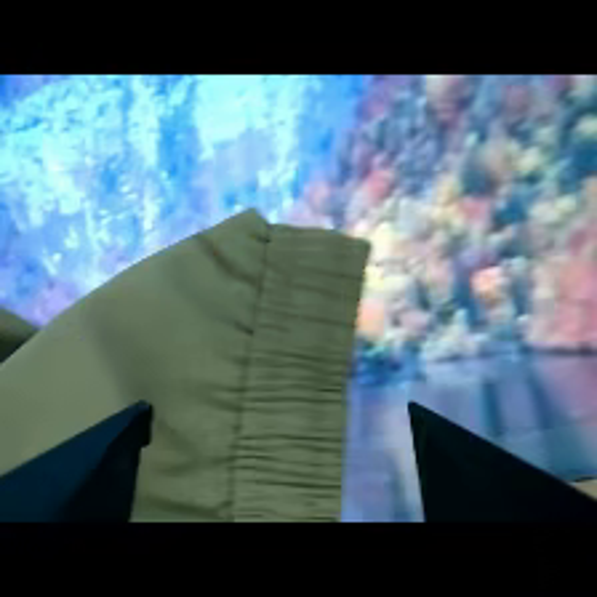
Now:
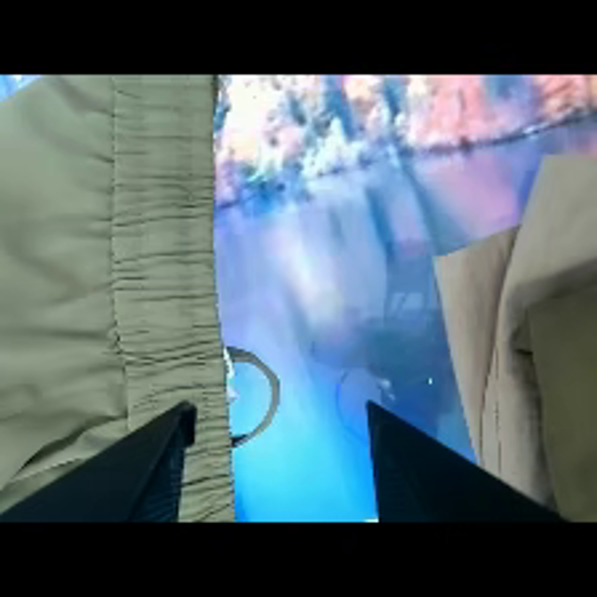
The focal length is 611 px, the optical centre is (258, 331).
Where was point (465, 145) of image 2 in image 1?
[585, 350]
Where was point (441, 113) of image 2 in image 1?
[564, 318]
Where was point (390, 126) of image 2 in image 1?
[513, 324]
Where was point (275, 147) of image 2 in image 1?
[397, 328]
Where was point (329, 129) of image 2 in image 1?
[452, 318]
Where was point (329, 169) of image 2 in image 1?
[447, 355]
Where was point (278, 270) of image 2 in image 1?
[387, 449]
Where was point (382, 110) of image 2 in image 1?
[507, 308]
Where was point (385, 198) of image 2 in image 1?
[500, 389]
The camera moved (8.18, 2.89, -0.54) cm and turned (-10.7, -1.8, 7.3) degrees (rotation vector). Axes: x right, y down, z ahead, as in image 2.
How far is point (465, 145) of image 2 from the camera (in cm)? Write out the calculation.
Same point in image 1: (585, 350)
Lens distortion: small
Without the rotation = (585, 350) rotated by (10.7, 1.8, -7.3) degrees = (609, 190)
Parallax in x = 609 - 465 = 144 px
Pixels from centre = 609 - 258 = 351 px
Depth = (focal length * move right - pixels from centre * move ahead) / parallax = (611 * 8.18 - 351 * (-0.54)) / 144 = (4997.98 - (-189.54)) / 144 = 5187.52 / 144 = 36.0 cm
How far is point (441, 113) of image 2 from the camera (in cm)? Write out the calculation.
Same point in image 1: (564, 318)
Lens distortion: small
Without the rotation = (564, 318) rotated by (10.7, 1.8, -7.3) degrees = (586, 159)
Parallax in x = 586 - 441 = 145 px
Pixels from centre = 586 - 258 = 328 px
Depth = (focal length * move right - pixels from centre * move ahead) / parallax = (611 * 8.18 - 328 * (-0.54)) / 145 = (4997.98 - (-177.12)) / 145 = 5175.1 / 145 = 35.7 cm
